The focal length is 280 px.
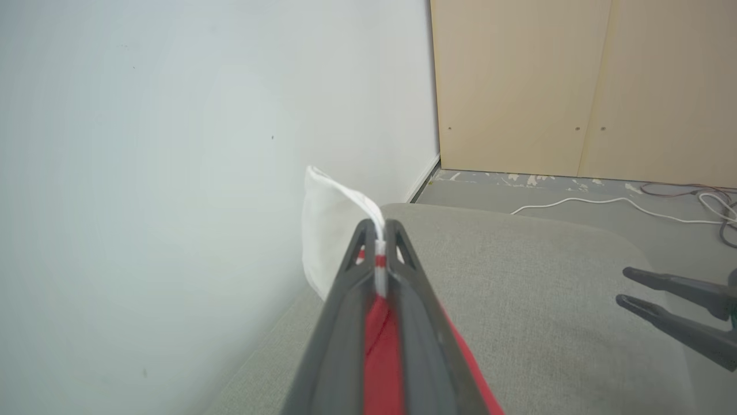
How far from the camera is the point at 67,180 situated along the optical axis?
282mm

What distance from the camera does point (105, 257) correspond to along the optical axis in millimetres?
321

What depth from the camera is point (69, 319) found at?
11.74 inches

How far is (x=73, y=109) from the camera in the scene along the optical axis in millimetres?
276

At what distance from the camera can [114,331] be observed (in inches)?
13.24

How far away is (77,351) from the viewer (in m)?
0.305
